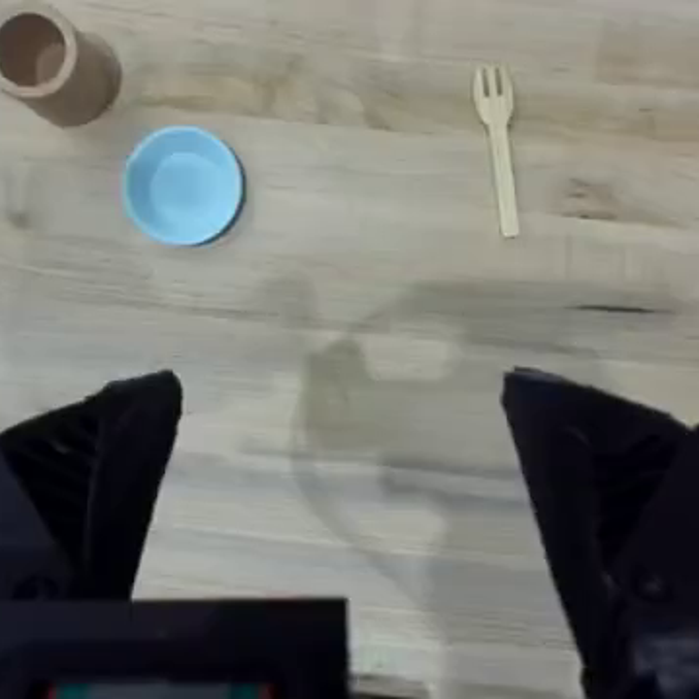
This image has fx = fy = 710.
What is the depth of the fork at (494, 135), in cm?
47.5
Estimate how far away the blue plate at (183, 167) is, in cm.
47.5
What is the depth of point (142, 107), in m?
0.481
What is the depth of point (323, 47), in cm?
48.0
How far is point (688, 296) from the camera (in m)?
0.480
